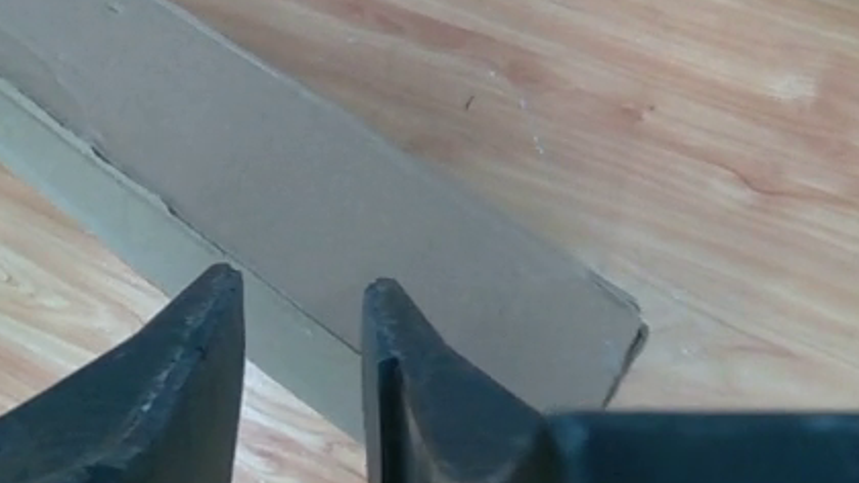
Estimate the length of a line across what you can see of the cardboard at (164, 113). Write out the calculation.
Actual size ≈ 6.0 cm
Edge pixels: (91, 228), (216, 34)
Apparent size = √((216 - 91)² + (228 - 34)²) = 231 px
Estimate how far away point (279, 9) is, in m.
0.427
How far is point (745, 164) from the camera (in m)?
0.371
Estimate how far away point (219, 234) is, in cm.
19.0
